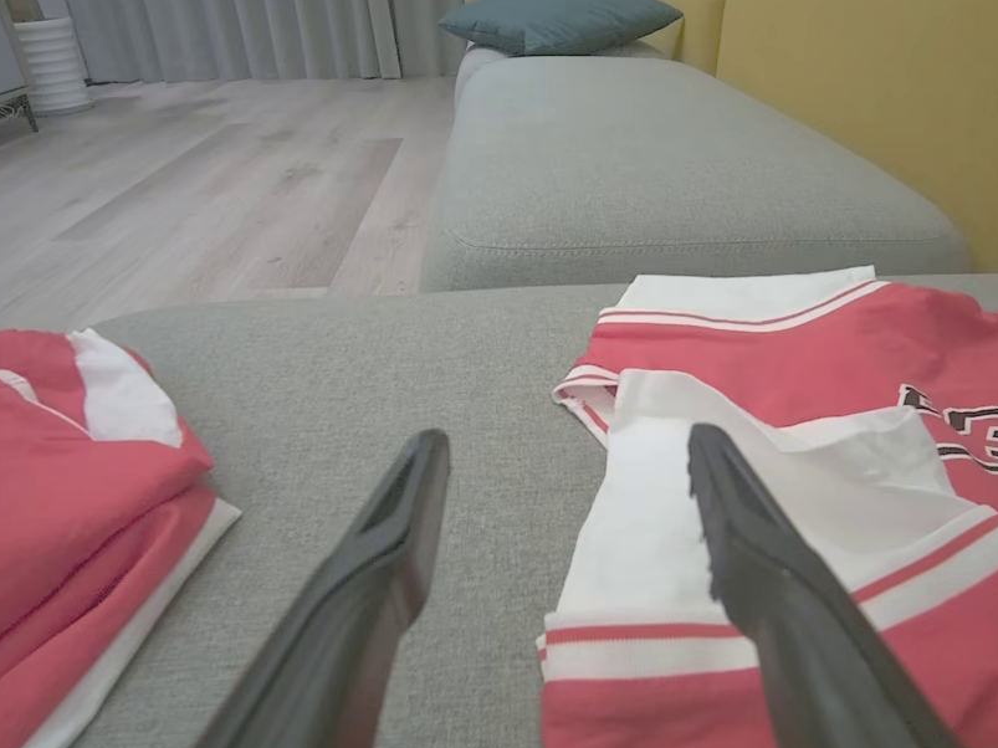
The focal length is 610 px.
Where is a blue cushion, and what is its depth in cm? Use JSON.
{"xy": [561, 15], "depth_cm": 146.9}
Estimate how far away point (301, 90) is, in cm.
299.5
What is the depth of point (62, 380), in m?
0.259
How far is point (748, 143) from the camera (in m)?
0.738
